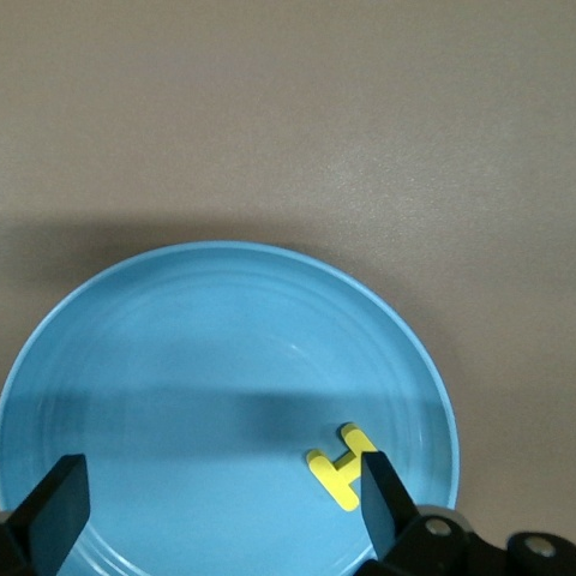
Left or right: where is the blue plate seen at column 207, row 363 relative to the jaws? Left.
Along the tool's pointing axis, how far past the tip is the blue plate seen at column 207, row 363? Approx. 5.1 cm.
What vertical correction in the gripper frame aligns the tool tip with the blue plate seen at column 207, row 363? Up 2.1 cm.
